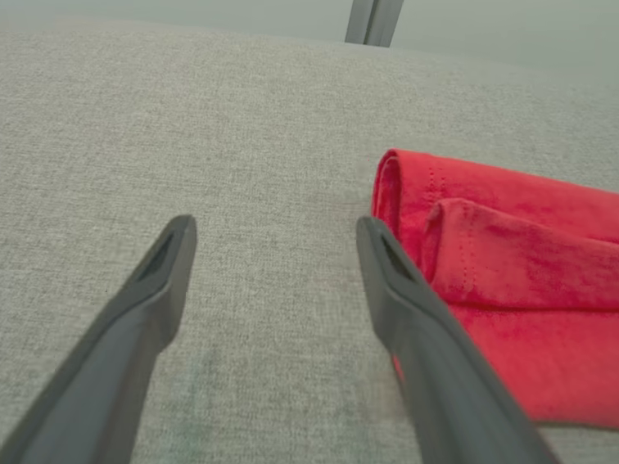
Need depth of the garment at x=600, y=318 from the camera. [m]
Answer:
0.167 meters
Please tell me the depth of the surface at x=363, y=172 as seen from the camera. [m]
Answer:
0.216 meters
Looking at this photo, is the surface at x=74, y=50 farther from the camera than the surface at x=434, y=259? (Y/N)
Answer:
Y
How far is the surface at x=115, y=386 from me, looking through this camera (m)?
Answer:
0.063 meters
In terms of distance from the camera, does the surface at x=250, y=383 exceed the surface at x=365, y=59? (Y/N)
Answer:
N
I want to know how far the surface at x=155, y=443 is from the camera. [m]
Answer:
0.123 meters
